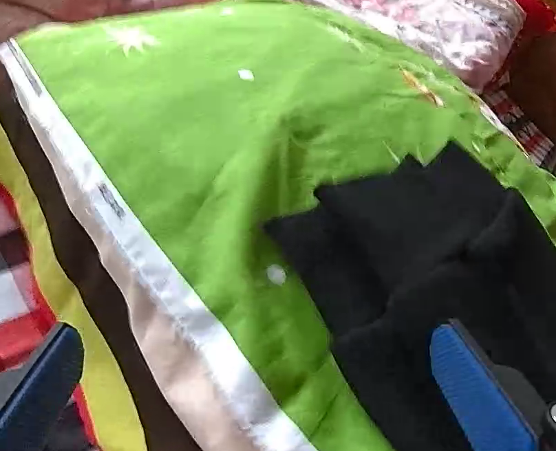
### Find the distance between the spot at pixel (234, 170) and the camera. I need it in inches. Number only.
9.1

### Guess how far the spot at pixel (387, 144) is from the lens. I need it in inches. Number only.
11.2

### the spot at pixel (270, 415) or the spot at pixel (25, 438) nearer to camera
spot at pixel (25, 438)

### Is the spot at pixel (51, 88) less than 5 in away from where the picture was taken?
nope

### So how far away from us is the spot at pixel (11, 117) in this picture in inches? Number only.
11.9

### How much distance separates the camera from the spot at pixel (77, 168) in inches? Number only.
8.8

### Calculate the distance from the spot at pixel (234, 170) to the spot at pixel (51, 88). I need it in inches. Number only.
6.0

